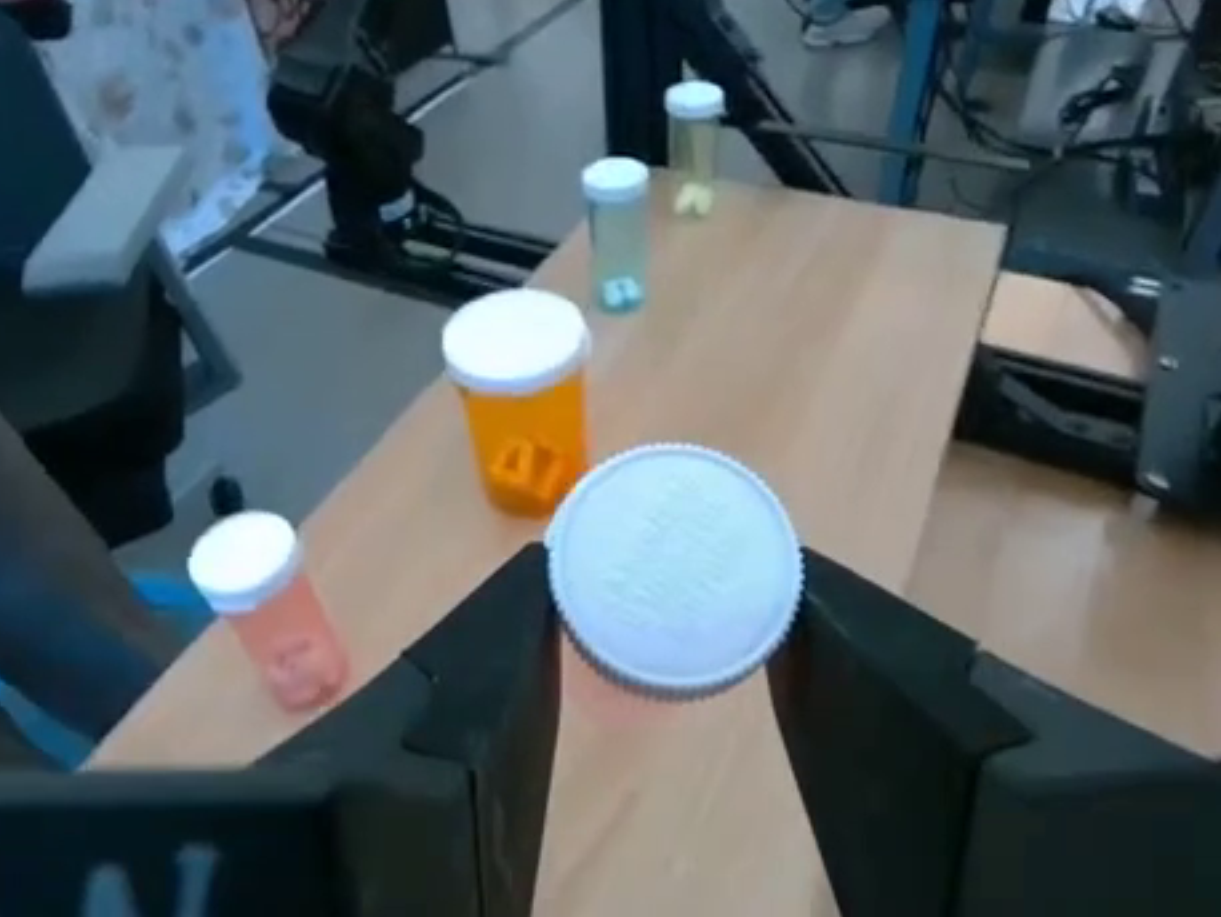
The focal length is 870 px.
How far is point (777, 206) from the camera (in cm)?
43.6
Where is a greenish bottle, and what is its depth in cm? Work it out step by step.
Position in the image: (617, 233)
Edge pixels: (615, 158), (615, 313)
Span in pixels = 313 − 158 = 155 px
Actual span ≈ 6.6 cm
Depth = focal length × actual span ÷ span in pixels = 870 × 6.6 ÷ 155 = 37.0 cm
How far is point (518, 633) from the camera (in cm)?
7.8
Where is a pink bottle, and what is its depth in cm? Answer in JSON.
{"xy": [265, 603], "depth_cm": 22.0}
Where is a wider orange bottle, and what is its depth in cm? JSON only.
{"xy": [521, 403], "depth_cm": 26.5}
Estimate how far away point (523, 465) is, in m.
0.284
